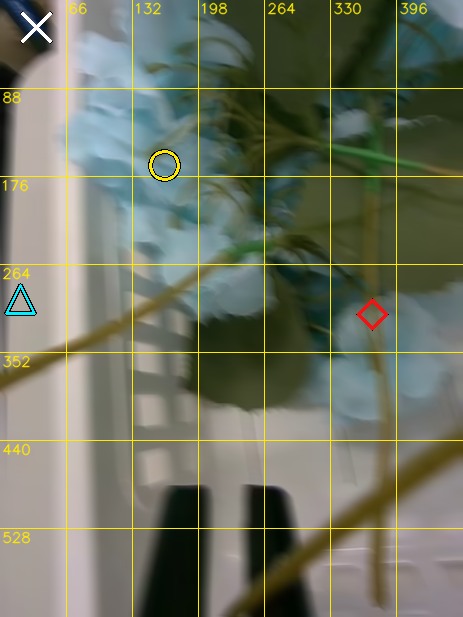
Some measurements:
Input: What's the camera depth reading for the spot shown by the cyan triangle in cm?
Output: 30.4 centimeters
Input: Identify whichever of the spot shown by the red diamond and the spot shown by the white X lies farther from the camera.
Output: the spot shown by the white X
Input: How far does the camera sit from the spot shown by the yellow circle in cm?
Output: 18.4 centimeters
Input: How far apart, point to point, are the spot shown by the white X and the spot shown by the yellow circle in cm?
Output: 46.7 centimeters
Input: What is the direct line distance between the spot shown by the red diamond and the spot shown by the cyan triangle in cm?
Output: 27.0 centimeters
